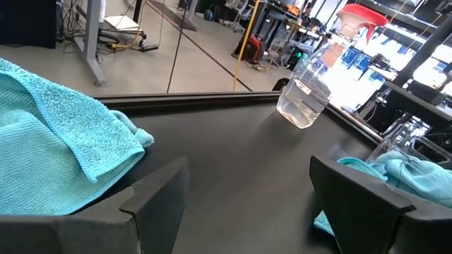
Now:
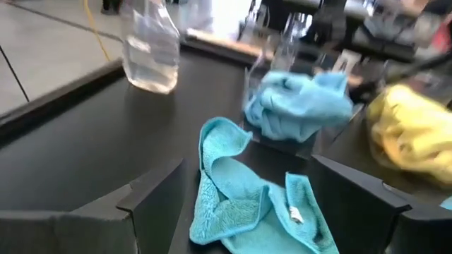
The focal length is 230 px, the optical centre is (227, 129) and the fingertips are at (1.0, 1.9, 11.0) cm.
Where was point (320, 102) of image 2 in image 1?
[449, 187]
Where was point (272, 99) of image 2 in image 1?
[400, 167]
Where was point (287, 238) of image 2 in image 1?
out of view
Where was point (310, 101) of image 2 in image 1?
[440, 182]
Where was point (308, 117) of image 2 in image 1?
[431, 194]
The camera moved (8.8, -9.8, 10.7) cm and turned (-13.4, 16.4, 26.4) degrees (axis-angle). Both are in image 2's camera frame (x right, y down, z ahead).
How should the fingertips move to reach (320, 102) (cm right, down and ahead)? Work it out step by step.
Match in image 1: (449, 187)
Lens distortion: small
Without the rotation = (449, 187) rotated by (13.4, -16.4, -26.4) degrees = (342, 56)
Parallax in y = 56 - 102 = -46 px
Pixels from centre = 56 - 129 = -73 px
Depth = (focal length * move down - pixels from centre * move ahead) / parallax = (230 * (-9.8) - (-73) * 10.7) / (-46) = (-2254 - (-781.1)) / (-46) = -1472.9 / (-46) = 32.0 cm
Right of the camera = (x - centre x) * depth / focal length = (320 - 227) * 32.0 / 230 = 12.9 cm
Down from the camera = (y - centre y) * depth / focal length = (102 - 129) * 32.0 / 230 = -3.8 cm
Offset = (right, down, depth) - fingertips = (12.9, -3.8, 32.0) - (1.0, 1.9, 11.0) = (11.9, -5.7, 21.0) cm
Would closing now pinch that exact spot? no
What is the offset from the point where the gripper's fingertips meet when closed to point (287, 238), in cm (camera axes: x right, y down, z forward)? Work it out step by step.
Match in image 1: out of view, so can't triangulate
Depth ≈ 23.6 cm
Right of the camera ≈ 6.2 cm
Down from the camera ≈ 11.4 cm
Offset = (right, down, depth) - fingertips = (6.2, 11.4, 23.6) - (1.0, 1.9, 11.0) = (5.2, 9.5, 12.6) cm
Would closing now pinch that exact spot? no
